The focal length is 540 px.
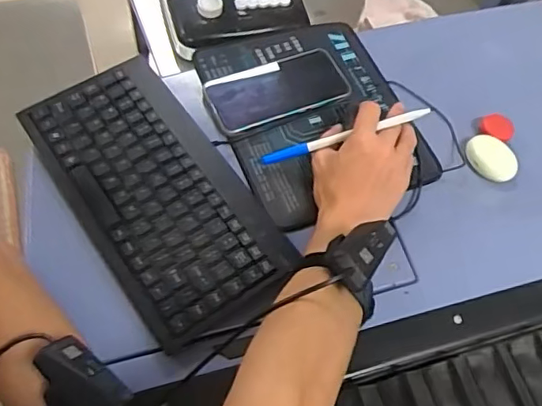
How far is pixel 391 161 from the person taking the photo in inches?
20.51

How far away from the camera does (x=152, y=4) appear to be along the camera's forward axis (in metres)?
1.073

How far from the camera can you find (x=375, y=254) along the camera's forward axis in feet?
1.314

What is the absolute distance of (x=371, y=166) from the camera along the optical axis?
20.09 inches

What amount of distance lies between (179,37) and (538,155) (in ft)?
2.097

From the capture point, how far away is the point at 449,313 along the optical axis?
1.685 feet

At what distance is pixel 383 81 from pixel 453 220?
18.7 centimetres

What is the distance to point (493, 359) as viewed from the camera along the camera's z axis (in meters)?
0.503

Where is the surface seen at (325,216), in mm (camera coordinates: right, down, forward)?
(51, 12, 506)

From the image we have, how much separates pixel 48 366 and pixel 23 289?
0.330ft

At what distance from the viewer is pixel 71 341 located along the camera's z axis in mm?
384

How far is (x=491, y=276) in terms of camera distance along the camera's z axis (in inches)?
21.23

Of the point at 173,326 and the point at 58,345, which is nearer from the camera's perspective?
the point at 58,345

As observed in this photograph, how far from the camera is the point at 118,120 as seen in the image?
54.8 centimetres

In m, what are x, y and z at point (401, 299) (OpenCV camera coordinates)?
(0.125, 0.093, 0.516)

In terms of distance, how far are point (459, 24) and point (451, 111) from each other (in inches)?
4.83

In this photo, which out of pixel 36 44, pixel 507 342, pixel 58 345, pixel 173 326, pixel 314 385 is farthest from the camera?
pixel 36 44

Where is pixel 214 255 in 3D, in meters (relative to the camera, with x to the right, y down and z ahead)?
(-0.051, 0.048, 0.490)

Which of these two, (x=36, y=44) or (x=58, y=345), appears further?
(x=36, y=44)

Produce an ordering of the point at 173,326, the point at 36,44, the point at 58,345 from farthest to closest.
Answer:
the point at 36,44
the point at 173,326
the point at 58,345

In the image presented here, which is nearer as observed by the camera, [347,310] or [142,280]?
[347,310]

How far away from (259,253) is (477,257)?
0.744ft

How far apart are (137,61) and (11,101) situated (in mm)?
445
